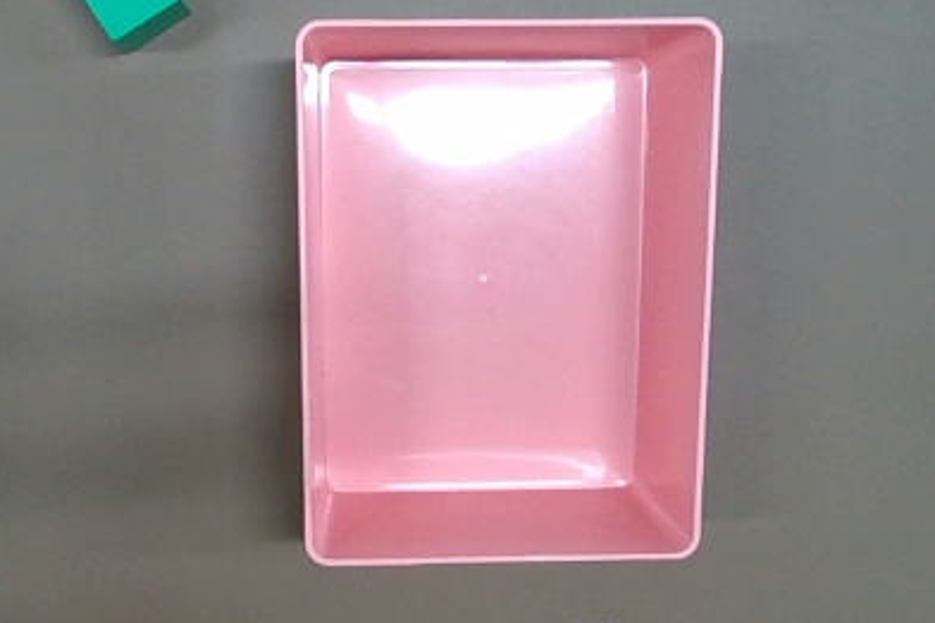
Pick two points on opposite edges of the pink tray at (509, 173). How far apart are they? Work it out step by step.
Physical size ~ 32.7 cm
Opposite edges: (509, 23), (512, 560)
Size in the image = sqrt((512 - 509)**2 + (560 - 23)**2) = 537 px
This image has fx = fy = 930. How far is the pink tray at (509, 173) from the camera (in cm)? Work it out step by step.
Depth = focal length * physical size / size in the image = 930 * 32.7 / 537 = 56.6 cm
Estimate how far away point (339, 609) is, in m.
0.67
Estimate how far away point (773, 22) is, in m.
0.61
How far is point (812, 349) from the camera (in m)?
0.64
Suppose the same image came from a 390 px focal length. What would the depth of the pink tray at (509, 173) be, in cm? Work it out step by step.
Depth = focal length * physical size / size in the image = 390 * 32.7 / 537 = 23.7 cm
